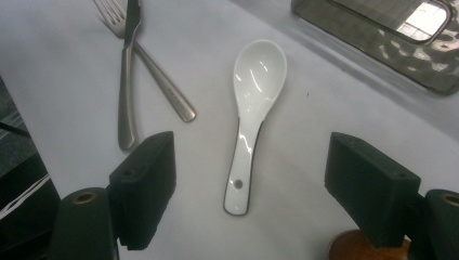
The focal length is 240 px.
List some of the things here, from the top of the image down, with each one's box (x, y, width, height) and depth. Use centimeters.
silver fork: [93, 0, 103, 122], 25.7 cm
silver table knife: [118, 0, 23, 151], 19.6 cm
gray transparent plastic tray: [291, 0, 168, 95], 15.6 cm
white ceramic spoon: [224, 40, 63, 176], 19.1 cm

